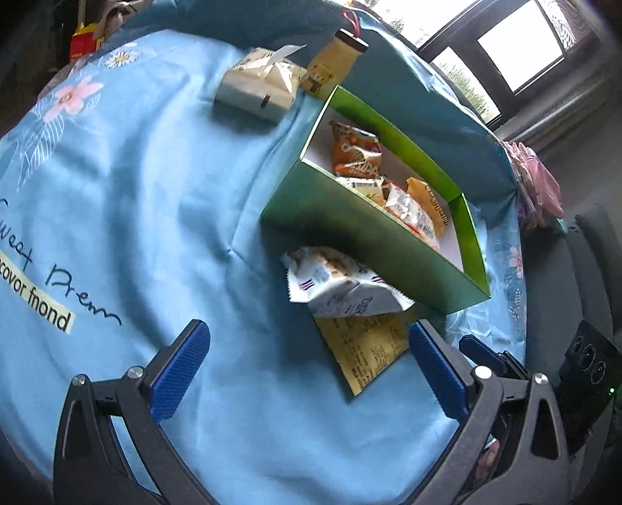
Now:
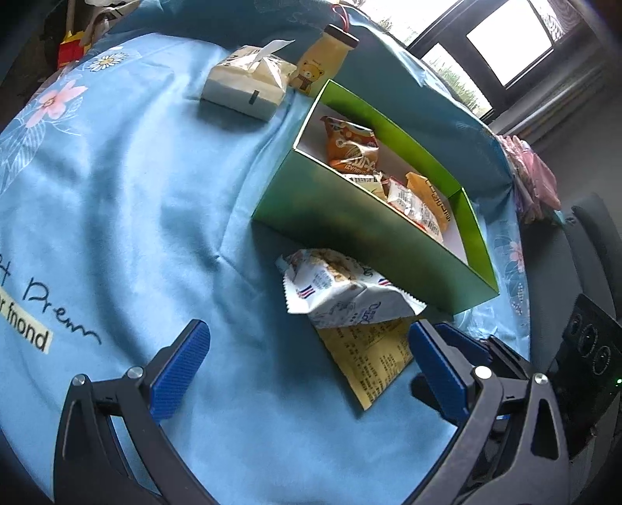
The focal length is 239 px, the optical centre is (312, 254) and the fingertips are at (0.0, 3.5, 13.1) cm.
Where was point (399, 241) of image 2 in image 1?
[395, 243]
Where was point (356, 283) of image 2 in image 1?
[350, 279]
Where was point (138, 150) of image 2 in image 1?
[157, 150]
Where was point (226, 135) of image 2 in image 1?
[238, 138]
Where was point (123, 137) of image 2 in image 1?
[142, 137]
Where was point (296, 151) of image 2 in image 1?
[303, 161]
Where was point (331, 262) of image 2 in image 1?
[330, 259]
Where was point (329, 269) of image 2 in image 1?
[328, 266]
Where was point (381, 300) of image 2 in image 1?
[372, 295]
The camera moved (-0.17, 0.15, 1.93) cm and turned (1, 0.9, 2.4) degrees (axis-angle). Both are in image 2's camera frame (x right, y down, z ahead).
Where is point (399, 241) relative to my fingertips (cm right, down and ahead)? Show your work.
In image 1: (395, 243)
Lens distortion: too large to triangulate
Depth ~ 17.0 cm
Right of the camera ~ 6.5 cm
Down from the camera ~ -1.0 cm
Offset = (right, down, depth) - fingertips = (6.5, -1.0, 17.0) - (0.0, 3.5, 13.1) = (6.5, -4.5, 3.9) cm
Would the fingertips close on that exact spot? no
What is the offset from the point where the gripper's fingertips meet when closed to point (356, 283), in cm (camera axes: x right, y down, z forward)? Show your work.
In image 1: (350, 279)
Lens distortion: small
With the camera's turn undone = (350, 279) rotated by (-1, -0.9, -2.4) degrees = (347, 282)
Shift in x = 347 - 356 = -9 px, too small to triangulate
Depth ~ 13.1 cm
Right of the camera = (x - centre x) * depth / focal length = (356 - 312) * 13.1 / 239 = 2.4 cm
Down from the camera = (y - centre y) * depth / focal length = (283 - 254) * 13.1 / 239 = 1.6 cm
Offset = (right, down, depth) - fingertips = (2.4, 1.6, 13.1) - (0.0, 3.5, 13.1) = (2.4, -1.9, 0.0) cm
Would the fingertips close on that exact spot? maybe
